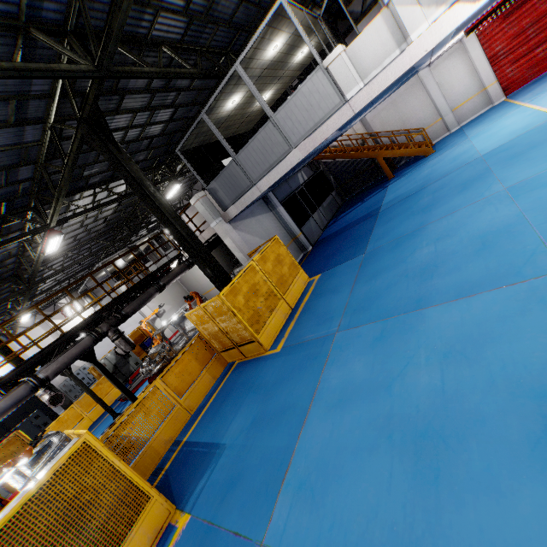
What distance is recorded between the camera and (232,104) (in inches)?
413

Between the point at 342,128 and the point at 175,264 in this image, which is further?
the point at 175,264

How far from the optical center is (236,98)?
1029 cm

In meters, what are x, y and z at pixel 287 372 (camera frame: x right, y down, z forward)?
(0.34, 2.35, 6.51)

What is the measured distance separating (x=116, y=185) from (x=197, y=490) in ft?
49.3

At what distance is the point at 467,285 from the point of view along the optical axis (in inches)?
197

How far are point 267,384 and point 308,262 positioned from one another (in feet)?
24.4

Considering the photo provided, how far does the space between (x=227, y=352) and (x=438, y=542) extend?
7.20m

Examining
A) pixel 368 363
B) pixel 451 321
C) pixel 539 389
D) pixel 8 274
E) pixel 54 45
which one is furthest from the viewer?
pixel 8 274

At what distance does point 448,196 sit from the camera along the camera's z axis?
887 cm

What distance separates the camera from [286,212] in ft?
48.6

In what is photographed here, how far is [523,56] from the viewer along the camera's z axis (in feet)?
44.5

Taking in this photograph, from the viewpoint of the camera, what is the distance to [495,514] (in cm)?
244

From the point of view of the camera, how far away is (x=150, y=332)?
52.0ft

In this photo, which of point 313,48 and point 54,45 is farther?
point 313,48

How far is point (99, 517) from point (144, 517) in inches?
28.4

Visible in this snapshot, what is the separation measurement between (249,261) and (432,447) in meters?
6.82

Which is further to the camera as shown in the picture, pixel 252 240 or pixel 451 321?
pixel 252 240

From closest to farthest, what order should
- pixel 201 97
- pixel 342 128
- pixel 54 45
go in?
pixel 54 45
pixel 342 128
pixel 201 97

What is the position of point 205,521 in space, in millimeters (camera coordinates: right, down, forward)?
(-1107, 4046, 4457)

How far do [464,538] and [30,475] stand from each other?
38.5ft

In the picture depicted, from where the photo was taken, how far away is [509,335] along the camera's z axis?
3.70 meters

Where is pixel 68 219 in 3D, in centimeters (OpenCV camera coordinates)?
(-884, -234, 1180)
